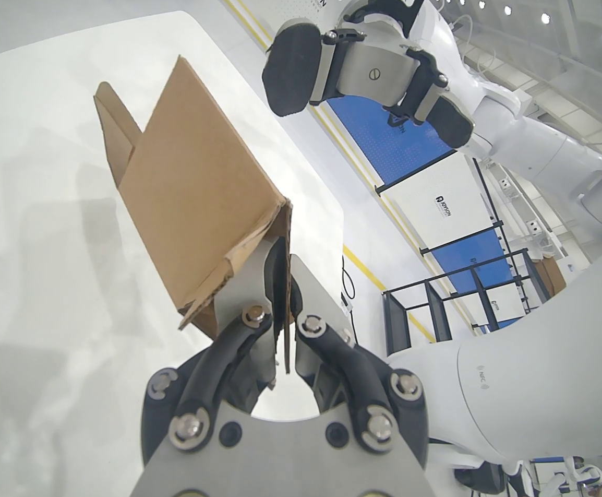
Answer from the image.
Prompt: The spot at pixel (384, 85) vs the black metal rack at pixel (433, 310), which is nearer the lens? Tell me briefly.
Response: The spot at pixel (384, 85), I think.

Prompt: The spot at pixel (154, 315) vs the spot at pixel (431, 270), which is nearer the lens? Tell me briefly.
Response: The spot at pixel (154, 315), I think.

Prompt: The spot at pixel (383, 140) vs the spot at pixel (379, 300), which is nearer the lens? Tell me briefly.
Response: The spot at pixel (379, 300), I think.

